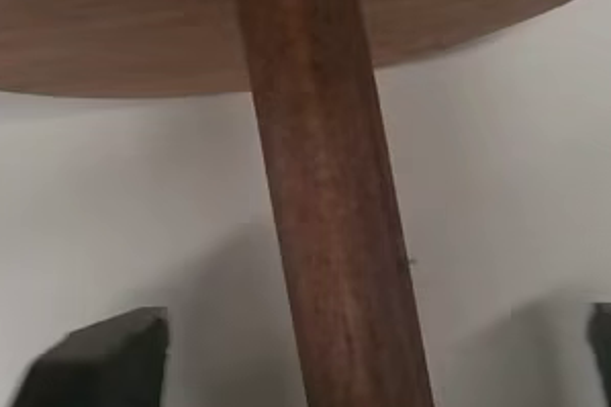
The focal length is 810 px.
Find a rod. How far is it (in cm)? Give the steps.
Position in the image: (348, 381)
Edge pixels: (300, 360), (421, 338)
Size in the image = sqrt((421 - 300)**2 + (360 - 338)**2) = 123 px
Physical size ~ 1.2 cm
Distance from the camera = focal length * physical size / size in the image = 810 * 1.2 / 123 = 7.9 cm
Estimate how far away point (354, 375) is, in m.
0.079
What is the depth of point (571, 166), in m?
0.117
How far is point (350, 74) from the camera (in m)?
0.086
